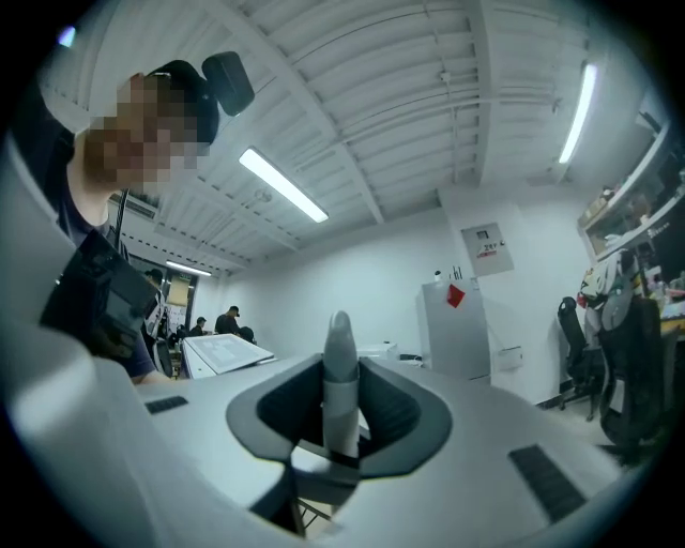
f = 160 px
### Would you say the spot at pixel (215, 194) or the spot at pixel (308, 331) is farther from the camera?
I'd go with the spot at pixel (308, 331).

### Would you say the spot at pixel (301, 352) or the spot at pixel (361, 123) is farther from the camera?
I'd go with the spot at pixel (301, 352).

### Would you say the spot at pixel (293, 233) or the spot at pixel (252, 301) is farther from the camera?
I'd go with the spot at pixel (252, 301).

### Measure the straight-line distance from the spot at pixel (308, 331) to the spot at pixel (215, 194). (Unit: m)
About 2.50 meters, straight-line.

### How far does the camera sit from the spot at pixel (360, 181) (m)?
1.71 meters.

